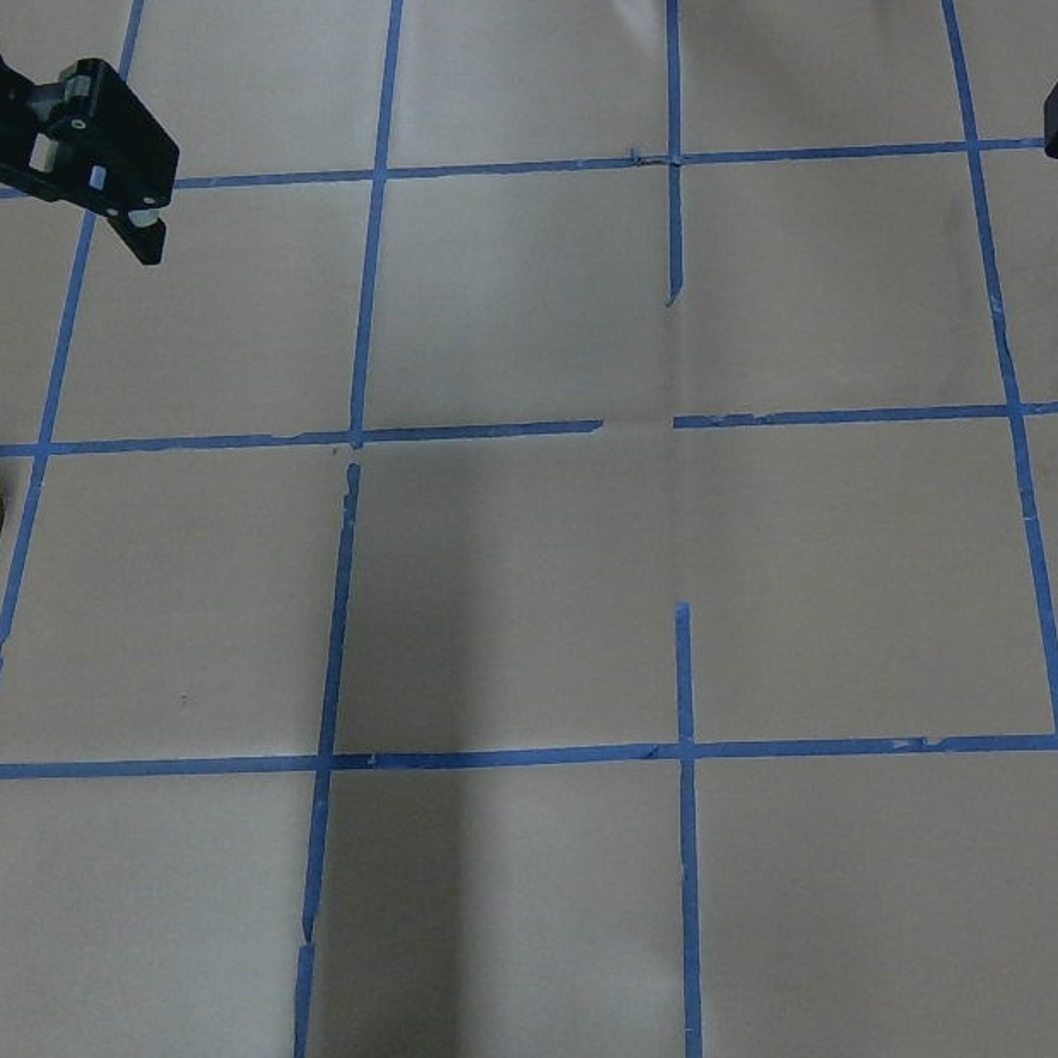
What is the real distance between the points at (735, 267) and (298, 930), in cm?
56.2
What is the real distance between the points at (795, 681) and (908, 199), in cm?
40.0
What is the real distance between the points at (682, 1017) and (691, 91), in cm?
70.4
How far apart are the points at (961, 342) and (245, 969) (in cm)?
65.1
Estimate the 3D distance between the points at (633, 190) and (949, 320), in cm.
27.4
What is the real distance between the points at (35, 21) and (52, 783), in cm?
69.8
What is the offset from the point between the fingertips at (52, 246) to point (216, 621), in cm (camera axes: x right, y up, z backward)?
-3.8, -21.2, -30.4
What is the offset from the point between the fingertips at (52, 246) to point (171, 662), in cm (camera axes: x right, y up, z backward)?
-6.6, -24.0, -29.7
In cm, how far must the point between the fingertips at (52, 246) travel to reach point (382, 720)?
39.6
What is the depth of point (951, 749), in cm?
77.7
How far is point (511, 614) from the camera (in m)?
0.830
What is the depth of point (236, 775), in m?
0.796
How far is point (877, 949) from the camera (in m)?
0.730
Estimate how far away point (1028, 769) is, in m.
0.770
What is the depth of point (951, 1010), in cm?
71.4
